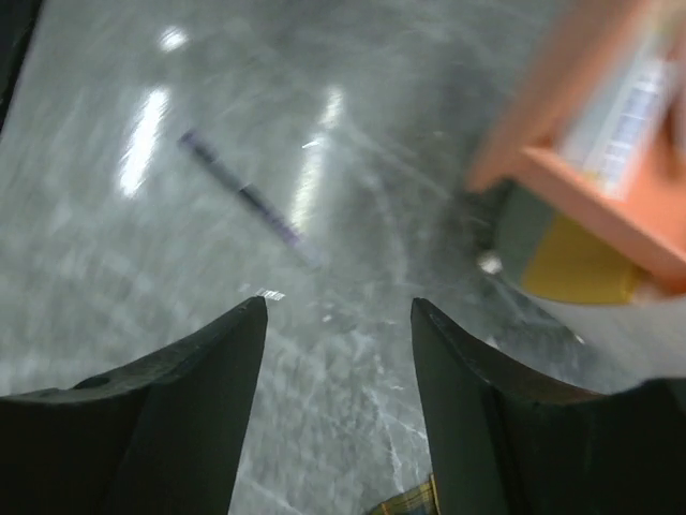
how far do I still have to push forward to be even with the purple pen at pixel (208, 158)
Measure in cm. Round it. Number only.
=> 18
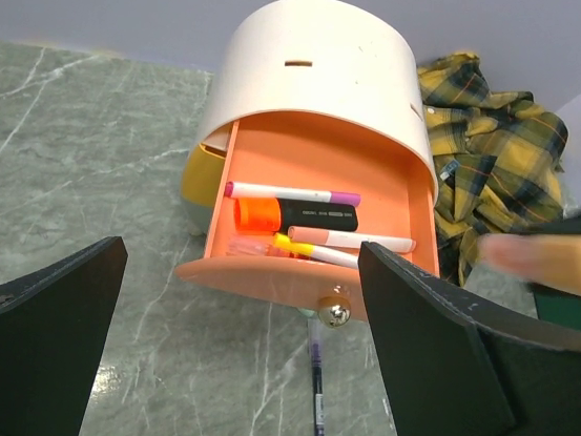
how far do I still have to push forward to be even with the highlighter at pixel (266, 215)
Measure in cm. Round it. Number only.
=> 11
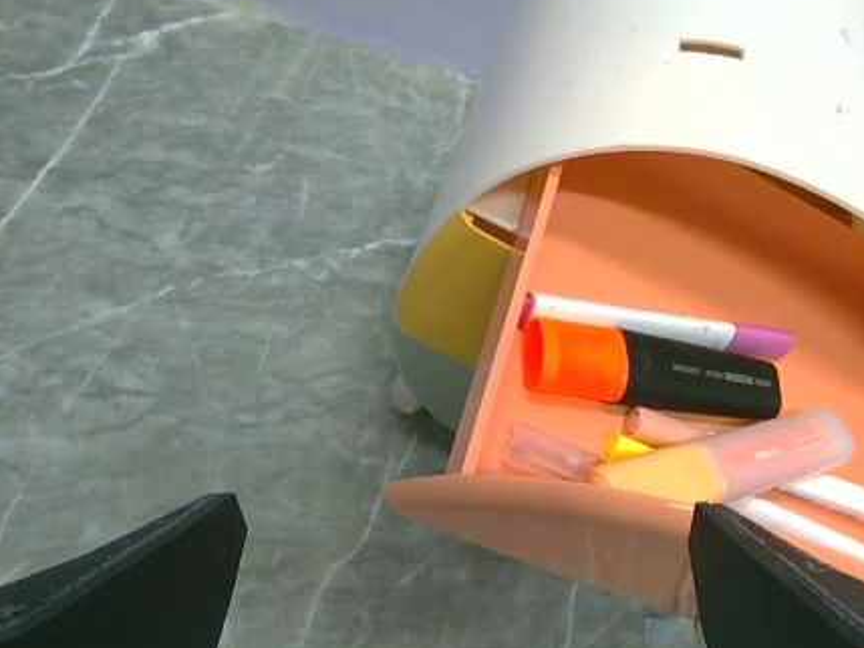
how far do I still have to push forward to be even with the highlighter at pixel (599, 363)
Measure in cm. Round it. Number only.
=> 10
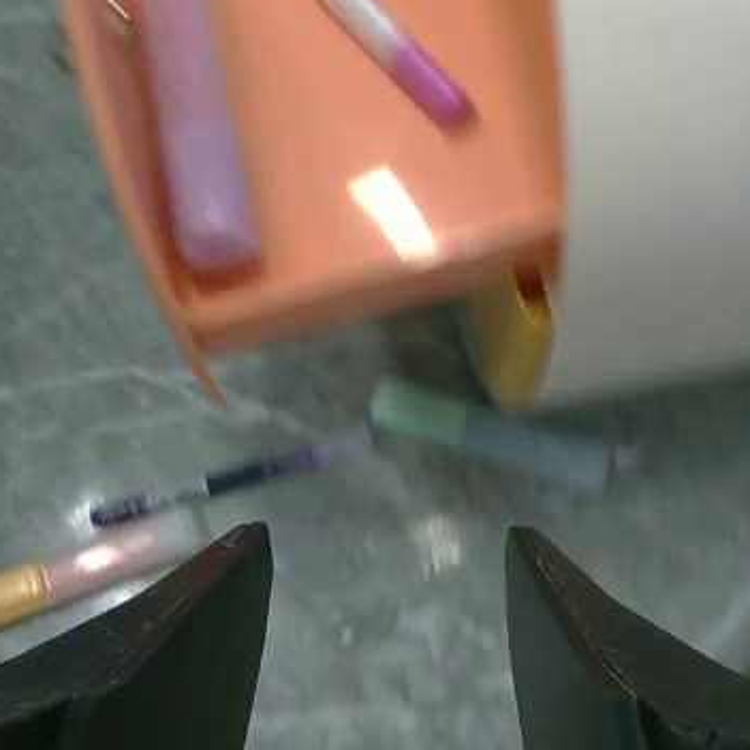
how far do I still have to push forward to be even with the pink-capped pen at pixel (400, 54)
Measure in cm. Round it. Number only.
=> 18
